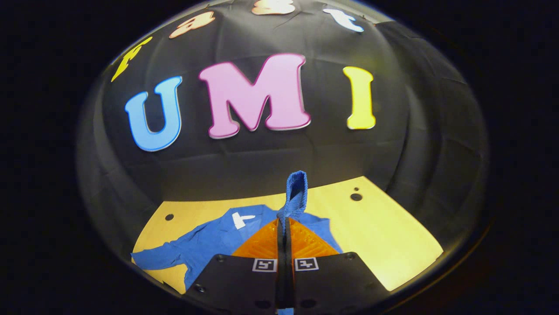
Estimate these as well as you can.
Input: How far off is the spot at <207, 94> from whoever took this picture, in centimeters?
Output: approx. 38.4cm
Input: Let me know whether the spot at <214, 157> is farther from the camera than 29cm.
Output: yes
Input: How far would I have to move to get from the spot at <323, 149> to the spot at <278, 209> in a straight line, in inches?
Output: approx. 12.8in
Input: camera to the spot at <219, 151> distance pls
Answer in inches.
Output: approx. 19.3in
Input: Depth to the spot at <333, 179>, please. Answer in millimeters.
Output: approx. 631mm
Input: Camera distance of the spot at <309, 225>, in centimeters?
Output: approx. 41.1cm
